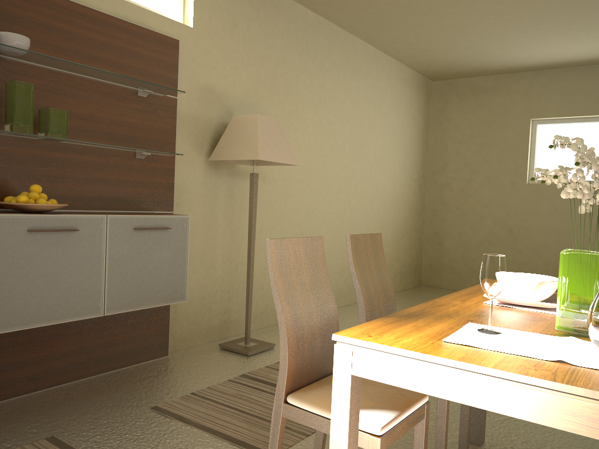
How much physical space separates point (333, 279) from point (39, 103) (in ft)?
11.6

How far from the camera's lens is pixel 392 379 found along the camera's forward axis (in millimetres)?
1353

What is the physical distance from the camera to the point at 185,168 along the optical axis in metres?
3.82

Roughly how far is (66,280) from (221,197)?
1635mm

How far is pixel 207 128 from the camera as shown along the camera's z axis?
3981mm

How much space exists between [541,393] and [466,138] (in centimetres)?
657

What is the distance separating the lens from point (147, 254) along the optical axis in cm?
312

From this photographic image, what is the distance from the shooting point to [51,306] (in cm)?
265

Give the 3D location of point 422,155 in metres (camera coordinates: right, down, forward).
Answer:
(1.76, -0.98, 7.40)

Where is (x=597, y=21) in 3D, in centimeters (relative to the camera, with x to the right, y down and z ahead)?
(283, -193, 493)

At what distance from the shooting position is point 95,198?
10.5ft

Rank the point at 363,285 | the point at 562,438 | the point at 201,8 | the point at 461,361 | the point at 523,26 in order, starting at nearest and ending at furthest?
the point at 461,361 → the point at 363,285 → the point at 562,438 → the point at 201,8 → the point at 523,26

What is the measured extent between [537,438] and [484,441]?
0.31m

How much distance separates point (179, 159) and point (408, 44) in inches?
132

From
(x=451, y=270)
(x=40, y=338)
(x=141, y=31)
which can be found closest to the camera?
(x=40, y=338)

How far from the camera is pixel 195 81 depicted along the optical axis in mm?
3849

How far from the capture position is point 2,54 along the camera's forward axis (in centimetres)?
262

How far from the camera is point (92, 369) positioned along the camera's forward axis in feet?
10.7

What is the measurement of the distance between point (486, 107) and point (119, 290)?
229 inches

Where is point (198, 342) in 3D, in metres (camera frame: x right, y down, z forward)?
(-0.79, 0.92, 4.04)

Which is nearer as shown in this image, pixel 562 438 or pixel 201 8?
pixel 562 438

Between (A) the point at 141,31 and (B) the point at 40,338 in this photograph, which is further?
(A) the point at 141,31

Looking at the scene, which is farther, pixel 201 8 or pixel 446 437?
pixel 201 8
